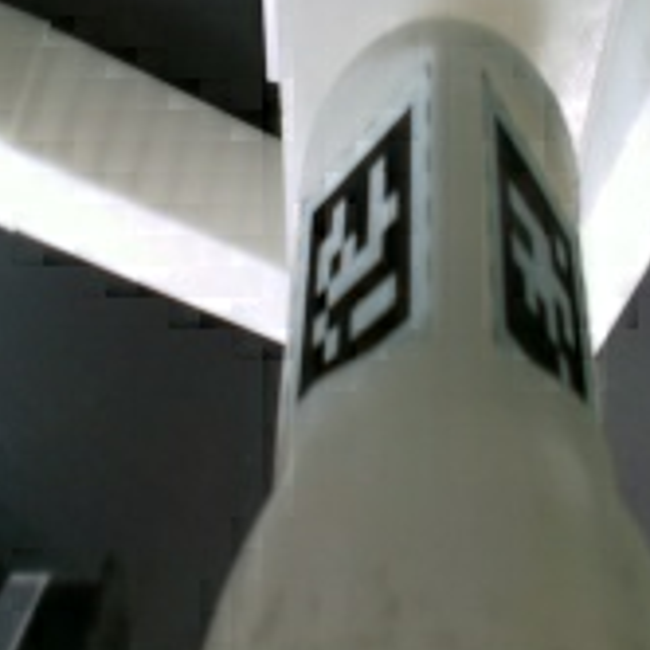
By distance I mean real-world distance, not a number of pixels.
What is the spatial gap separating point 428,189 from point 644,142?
0.295 ft

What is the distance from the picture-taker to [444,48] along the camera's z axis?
9.4 cm

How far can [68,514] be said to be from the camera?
33.4cm

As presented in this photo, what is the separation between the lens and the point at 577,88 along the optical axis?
0.104 m

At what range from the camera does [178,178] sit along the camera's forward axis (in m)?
0.183

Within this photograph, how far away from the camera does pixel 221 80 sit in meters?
0.192

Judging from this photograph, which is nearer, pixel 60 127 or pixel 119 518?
pixel 60 127

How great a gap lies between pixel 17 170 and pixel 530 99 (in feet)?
0.461

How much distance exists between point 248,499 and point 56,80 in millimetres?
157

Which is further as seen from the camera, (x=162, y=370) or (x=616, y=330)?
(x=162, y=370)

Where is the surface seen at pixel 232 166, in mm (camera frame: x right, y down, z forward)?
(-28, -27, 189)

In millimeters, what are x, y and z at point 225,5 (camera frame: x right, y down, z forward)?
(-29, -52, 179)

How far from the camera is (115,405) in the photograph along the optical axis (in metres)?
0.281

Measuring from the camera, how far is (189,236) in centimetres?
17.9

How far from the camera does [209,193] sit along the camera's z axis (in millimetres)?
184

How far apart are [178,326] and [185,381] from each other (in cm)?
2.1

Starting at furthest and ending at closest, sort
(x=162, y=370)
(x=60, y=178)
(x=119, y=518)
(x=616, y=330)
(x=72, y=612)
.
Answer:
(x=119, y=518) > (x=162, y=370) > (x=616, y=330) > (x=60, y=178) > (x=72, y=612)
